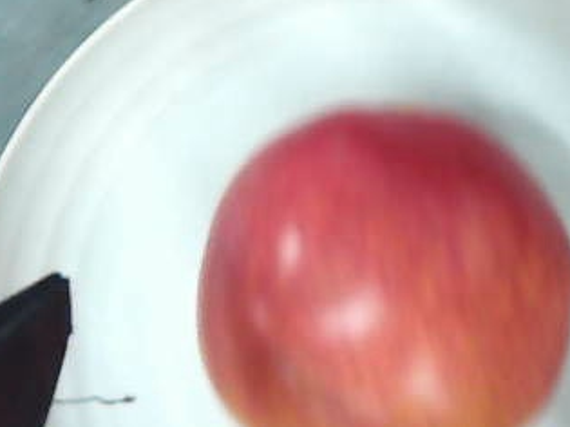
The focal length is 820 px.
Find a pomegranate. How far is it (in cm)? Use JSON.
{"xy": [382, 284], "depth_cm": 14.4}
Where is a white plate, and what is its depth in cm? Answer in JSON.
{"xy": [109, 161], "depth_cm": 21.9}
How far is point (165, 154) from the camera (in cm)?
22.2
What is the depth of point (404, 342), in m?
0.14
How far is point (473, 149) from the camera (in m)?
0.17
